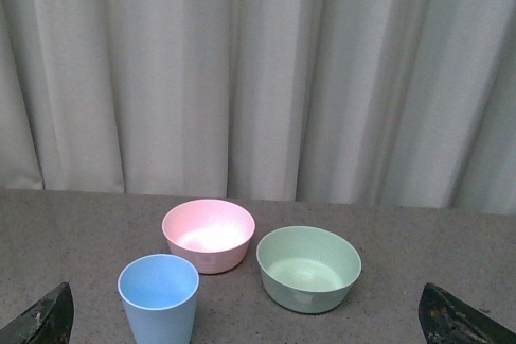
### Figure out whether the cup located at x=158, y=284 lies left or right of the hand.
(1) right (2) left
2

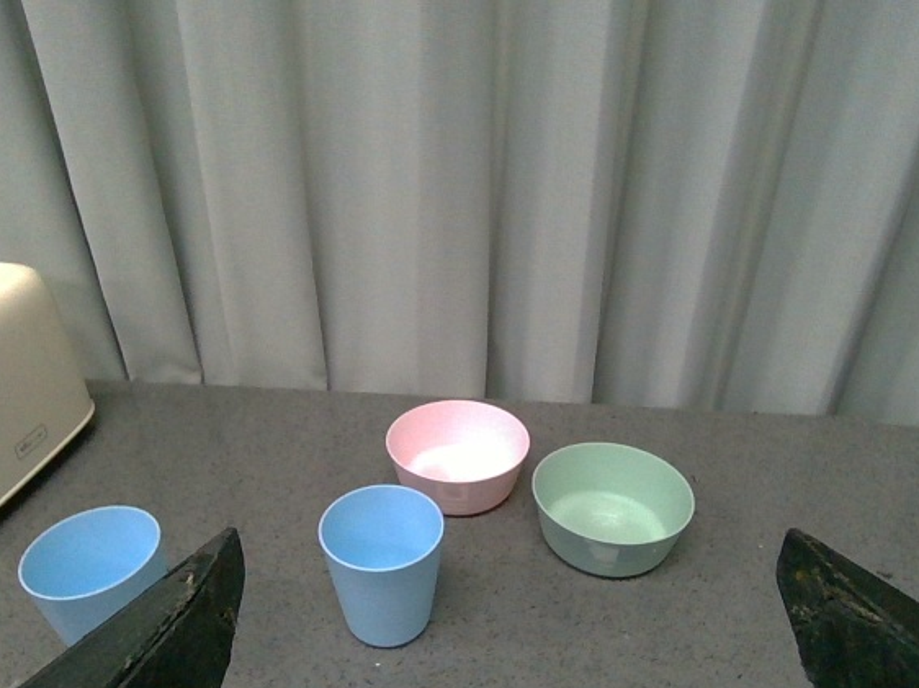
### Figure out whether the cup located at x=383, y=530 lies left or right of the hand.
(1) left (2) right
1

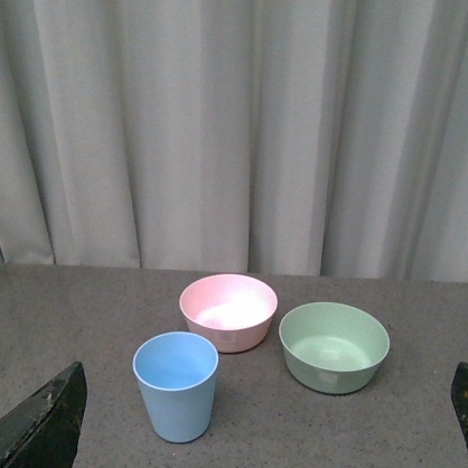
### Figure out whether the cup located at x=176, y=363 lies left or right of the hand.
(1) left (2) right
1

